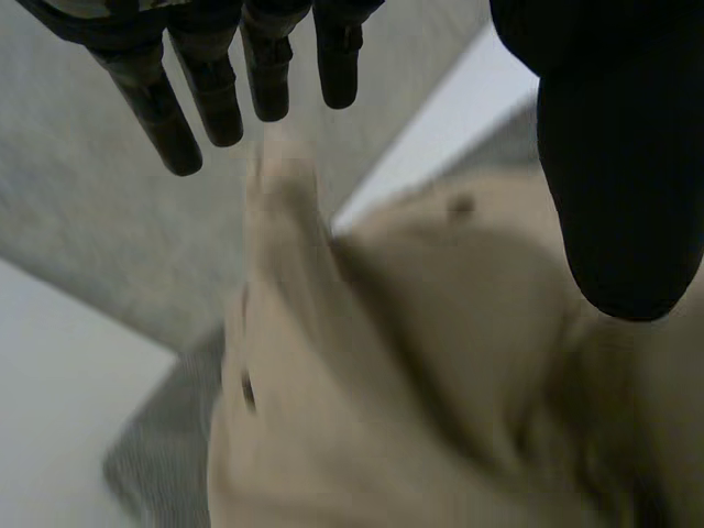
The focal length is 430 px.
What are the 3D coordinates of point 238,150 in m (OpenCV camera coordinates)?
(-0.138, -0.141, 0.516)

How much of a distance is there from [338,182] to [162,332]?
0.295m

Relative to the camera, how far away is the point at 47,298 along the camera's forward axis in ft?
1.479

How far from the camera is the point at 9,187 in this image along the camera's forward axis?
17.70 inches

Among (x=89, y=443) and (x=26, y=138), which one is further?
(x=26, y=138)

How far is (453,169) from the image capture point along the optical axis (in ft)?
1.127

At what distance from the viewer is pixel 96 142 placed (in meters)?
0.465

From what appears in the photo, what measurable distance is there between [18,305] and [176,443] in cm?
25.7

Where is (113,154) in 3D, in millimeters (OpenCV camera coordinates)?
(-264, -125, 474)

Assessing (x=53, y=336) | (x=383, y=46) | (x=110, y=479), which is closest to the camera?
(x=110, y=479)

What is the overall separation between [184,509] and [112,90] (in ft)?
1.378

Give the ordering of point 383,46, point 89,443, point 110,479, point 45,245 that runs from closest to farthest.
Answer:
point 110,479 → point 89,443 → point 45,245 → point 383,46

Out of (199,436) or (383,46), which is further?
(383,46)

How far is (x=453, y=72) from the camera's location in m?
0.567

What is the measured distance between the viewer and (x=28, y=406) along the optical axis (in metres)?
0.322

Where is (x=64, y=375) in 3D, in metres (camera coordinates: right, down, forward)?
(-0.249, 0.093, 0.369)

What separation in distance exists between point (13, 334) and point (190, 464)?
0.231 metres

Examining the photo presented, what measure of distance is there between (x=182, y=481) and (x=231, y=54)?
43.4 cm

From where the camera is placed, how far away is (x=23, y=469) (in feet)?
0.921

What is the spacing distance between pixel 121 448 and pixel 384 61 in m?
0.503

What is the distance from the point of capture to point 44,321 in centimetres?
41.5

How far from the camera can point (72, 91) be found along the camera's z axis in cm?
44.6

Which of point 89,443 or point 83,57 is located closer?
point 89,443
